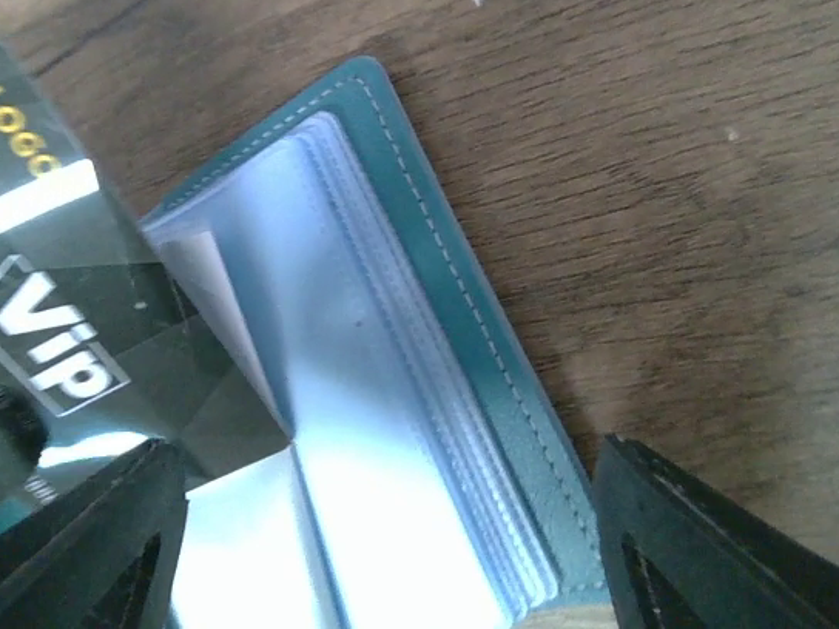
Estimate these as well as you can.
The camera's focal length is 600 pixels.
Query: How far are the tips of the gripper jaws from the card holder at x=441, y=474 in cm? Reply in plain English.
Result: Distance from the fingertips to the card holder at x=441, y=474: 1.9 centimeters.
